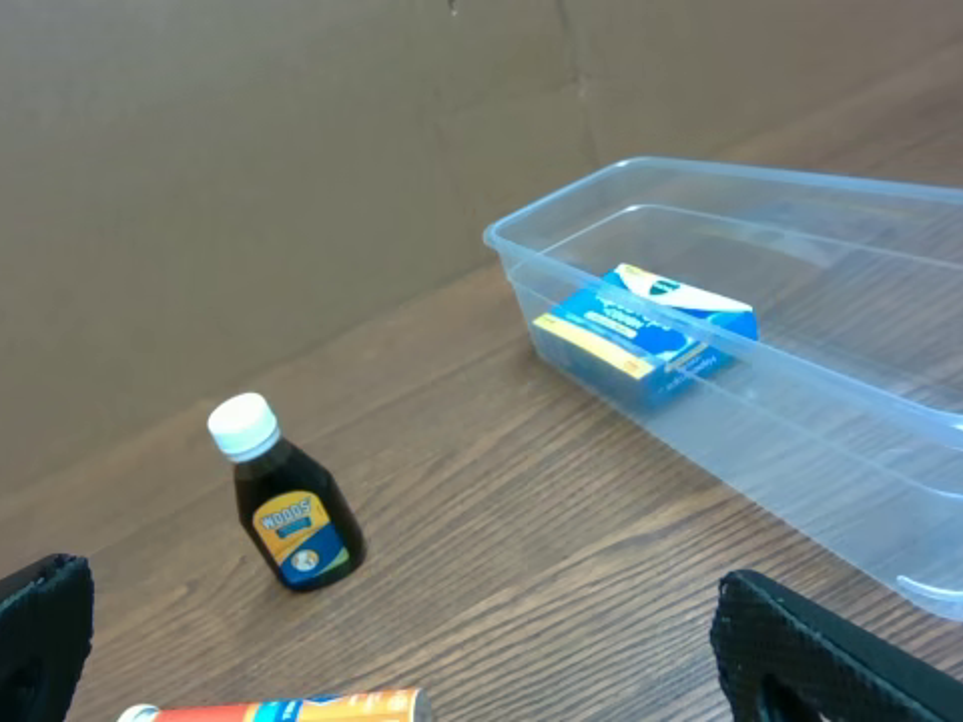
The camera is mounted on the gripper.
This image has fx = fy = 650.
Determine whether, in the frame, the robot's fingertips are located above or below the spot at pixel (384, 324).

In the frame, the robot's fingertips are below the spot at pixel (384, 324).

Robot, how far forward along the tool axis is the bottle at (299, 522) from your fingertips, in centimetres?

About 18.7 centimetres along the axis.

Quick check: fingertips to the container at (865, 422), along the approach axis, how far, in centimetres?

10.7 centimetres more.

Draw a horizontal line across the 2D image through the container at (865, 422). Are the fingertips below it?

Yes.

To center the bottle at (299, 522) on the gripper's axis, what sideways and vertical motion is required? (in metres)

To line the gripper up with the bottle at (299, 522) in its own frame, it should move 0.051 metres left and 0.143 metres down.

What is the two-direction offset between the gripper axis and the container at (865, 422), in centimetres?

The gripper should go 14.9 centimetres right and 3.6 centimetres down.

